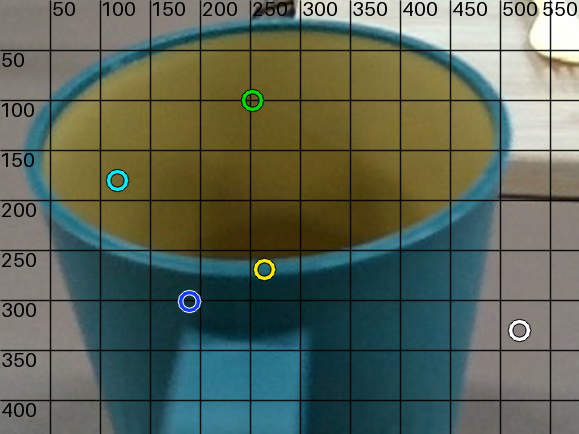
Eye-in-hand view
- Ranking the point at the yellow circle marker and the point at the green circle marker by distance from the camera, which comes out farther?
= point at the green circle marker
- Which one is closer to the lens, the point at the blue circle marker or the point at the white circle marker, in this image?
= point at the blue circle marker
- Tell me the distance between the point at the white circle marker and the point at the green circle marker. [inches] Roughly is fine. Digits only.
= 4
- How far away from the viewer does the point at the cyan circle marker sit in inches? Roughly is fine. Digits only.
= 6
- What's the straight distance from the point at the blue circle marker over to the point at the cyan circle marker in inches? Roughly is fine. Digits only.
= 2
